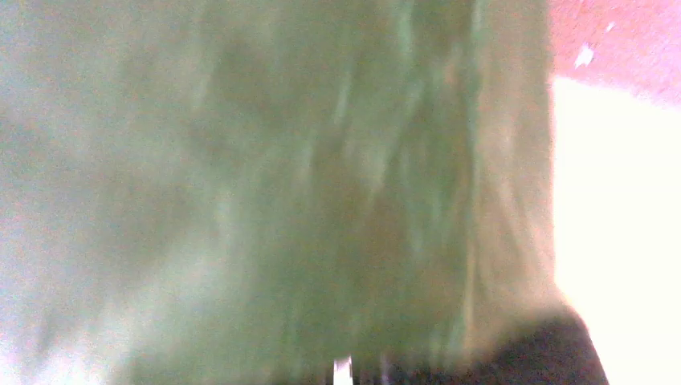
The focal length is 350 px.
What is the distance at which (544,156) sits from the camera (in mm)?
148

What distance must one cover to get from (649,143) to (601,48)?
3.6 cm

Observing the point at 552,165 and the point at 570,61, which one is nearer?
the point at 570,61

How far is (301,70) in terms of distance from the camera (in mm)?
145

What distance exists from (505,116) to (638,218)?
63 mm

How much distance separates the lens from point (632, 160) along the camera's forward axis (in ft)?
0.402

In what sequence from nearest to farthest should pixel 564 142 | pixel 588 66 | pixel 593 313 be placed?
pixel 588 66
pixel 564 142
pixel 593 313

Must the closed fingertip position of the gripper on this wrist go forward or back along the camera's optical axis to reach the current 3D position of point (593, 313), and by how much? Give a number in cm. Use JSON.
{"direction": "forward", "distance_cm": 2.0}

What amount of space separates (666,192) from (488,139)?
2.41 inches

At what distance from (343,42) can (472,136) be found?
0.218 feet

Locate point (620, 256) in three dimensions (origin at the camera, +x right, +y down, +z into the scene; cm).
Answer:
(11.6, 2.5, 14.5)

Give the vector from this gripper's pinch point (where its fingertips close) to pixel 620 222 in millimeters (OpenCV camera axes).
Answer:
(112, -6, -11)

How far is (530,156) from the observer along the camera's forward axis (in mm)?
147

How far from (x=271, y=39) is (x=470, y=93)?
0.283 ft

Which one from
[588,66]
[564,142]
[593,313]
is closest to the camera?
[588,66]

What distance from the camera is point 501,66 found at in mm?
140

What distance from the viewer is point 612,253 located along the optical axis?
5.79 inches

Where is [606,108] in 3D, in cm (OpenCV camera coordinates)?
(9.3, -3.2, 12.2)

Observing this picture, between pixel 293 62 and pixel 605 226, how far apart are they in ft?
0.488

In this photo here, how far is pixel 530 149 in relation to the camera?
0.147m

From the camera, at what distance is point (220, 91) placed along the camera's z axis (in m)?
0.146

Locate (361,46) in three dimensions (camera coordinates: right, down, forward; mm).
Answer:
(6, -63, 145)

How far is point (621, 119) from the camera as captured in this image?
4.70 inches

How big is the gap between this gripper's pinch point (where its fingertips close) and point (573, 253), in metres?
0.108

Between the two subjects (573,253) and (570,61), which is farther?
(573,253)

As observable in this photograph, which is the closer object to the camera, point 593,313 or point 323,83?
point 323,83

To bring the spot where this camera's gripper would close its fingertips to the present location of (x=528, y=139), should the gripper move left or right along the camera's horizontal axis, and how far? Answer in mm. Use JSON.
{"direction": "right", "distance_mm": 78}
